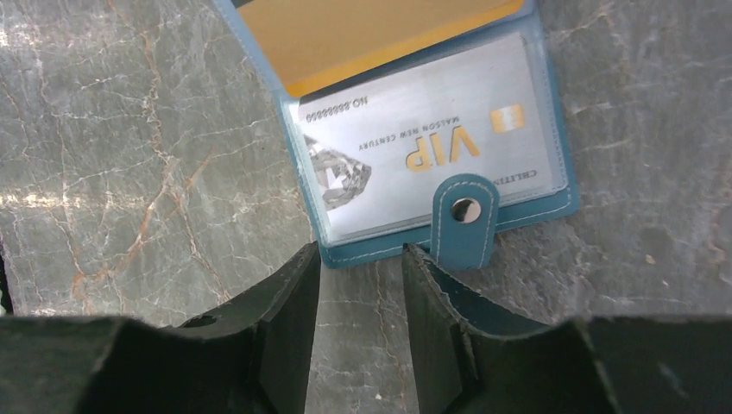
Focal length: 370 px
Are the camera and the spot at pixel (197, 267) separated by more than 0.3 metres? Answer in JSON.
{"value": false}
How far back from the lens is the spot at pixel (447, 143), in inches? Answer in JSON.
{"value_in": 5.3}
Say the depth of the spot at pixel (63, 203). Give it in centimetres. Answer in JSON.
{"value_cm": 17.7}
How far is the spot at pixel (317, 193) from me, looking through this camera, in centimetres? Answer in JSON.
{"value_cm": 14.6}
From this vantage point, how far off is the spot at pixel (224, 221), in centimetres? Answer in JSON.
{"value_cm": 16.7}
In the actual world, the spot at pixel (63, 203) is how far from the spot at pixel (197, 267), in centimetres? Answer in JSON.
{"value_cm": 7.3}
